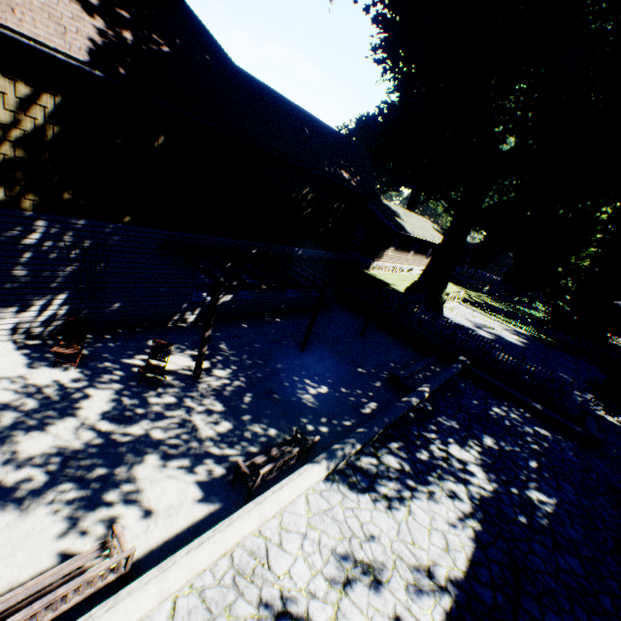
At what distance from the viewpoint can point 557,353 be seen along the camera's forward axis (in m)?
23.8

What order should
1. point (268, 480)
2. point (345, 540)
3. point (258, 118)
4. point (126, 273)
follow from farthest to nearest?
1. point (258, 118)
2. point (126, 273)
3. point (268, 480)
4. point (345, 540)

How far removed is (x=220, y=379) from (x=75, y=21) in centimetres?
931

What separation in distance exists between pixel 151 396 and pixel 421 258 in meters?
35.1

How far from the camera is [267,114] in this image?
1155 centimetres

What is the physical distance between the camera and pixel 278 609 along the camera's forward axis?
410cm

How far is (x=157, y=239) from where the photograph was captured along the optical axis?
9.76 metres

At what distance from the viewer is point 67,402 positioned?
7.11 meters

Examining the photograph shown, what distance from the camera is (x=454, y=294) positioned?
27688mm

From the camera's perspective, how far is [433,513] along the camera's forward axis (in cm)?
632

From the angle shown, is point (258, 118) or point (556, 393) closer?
point (258, 118)

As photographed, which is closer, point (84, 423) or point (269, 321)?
point (84, 423)

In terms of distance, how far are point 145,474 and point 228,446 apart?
183 centimetres

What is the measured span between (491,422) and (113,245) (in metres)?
13.2

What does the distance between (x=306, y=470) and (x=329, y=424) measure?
3549 mm

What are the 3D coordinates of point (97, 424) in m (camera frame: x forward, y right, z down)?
(6.85, -4.70, 2.51)

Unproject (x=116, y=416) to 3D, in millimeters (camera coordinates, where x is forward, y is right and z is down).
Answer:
(7188, -4481, 2459)

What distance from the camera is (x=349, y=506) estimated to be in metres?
5.86

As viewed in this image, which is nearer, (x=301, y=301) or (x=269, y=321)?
(x=269, y=321)

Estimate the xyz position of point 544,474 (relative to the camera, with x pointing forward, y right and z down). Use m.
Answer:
(8.80, 6.64, 4.66)

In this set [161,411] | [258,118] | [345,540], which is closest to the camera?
[345,540]

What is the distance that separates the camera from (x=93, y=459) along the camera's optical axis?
20.1 ft

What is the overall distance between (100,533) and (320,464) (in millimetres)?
3825
